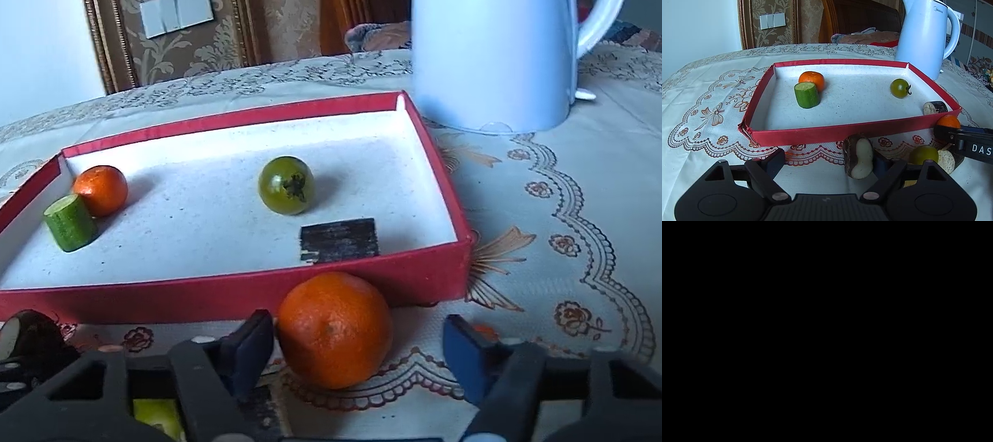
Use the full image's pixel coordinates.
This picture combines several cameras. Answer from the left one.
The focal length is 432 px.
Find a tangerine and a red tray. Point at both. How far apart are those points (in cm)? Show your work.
Tangerine: pixel (335, 328), depth ~ 14.4 cm
Red tray: pixel (199, 293), depth ~ 17.5 cm
Offset across the image ~ 6.1 cm
Depth offset = 17.5 - 14.4 = 3.1 cm
Straight-line distance = sqrt(offset across the image**2 + depth offset**2) = sqrt(6.1**2 + 3.1**2) = 6.8 cm
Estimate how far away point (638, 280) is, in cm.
18.3
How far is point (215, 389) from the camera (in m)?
0.072
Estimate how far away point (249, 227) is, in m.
0.253
